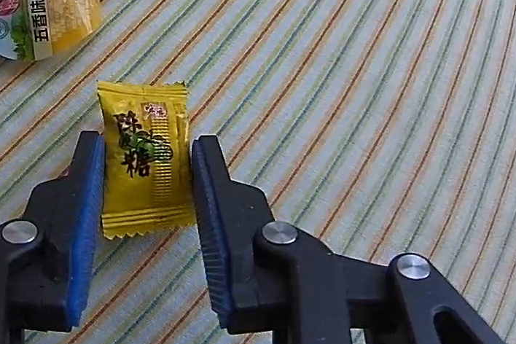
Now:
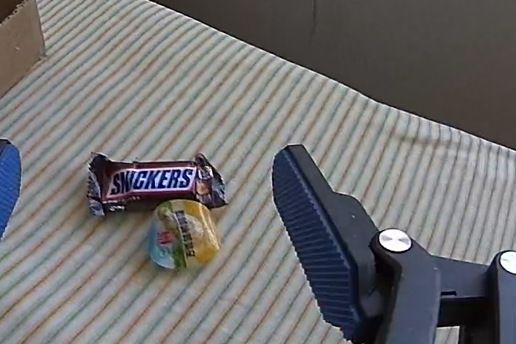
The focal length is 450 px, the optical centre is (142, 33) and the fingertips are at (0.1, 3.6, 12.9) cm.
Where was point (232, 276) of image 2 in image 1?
[111, 83]
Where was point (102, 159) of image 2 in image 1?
out of view
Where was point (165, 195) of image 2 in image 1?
out of view
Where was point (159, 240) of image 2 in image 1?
out of view
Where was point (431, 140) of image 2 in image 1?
out of view
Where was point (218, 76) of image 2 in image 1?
out of view
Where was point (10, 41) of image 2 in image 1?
out of view
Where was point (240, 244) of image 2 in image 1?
[133, 35]
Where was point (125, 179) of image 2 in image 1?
out of view
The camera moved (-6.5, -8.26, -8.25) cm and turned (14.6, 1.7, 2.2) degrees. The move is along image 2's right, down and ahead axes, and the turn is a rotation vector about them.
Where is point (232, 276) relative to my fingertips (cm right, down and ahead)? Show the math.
In image 1: (111, 83)
Lens distortion: too large to triangulate
Depth by eye ≈ 22.4 cm
Right of the camera ≈ 5.1 cm
Down from the camera ≈ 13.7 cm
Offset = (right, down, depth) - fingertips = (5.1, 13.7, 22.4) - (0.1, 3.6, 12.9) = (5.0, 10.1, 9.5) cm
Between the fingers? no
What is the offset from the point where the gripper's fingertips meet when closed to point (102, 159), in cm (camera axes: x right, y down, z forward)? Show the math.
In image 1: out of view, so can't triangulate
Depth by eye ≈ 27.6 cm
Right of the camera ≈ -2.6 cm
Down from the camera ≈ 7.9 cm
Offset = (right, down, depth) - fingertips = (-2.6, 7.9, 27.6) - (0.1, 3.6, 12.9) = (-2.7, 4.3, 14.7) cm
Between the fingers? no
